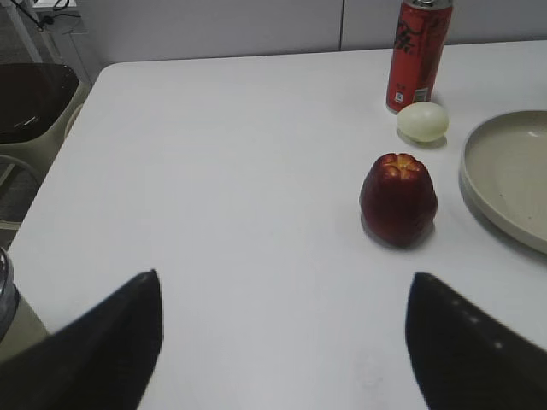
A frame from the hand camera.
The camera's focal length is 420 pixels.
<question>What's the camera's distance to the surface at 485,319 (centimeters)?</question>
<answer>9.1</answer>
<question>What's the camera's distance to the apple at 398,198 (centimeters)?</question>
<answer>37.8</answer>
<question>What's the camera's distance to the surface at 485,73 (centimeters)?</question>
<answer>60.7</answer>
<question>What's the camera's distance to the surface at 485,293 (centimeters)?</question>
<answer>37.8</answer>
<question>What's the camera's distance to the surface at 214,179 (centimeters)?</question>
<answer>50.3</answer>
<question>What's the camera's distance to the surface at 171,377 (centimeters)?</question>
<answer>34.8</answer>
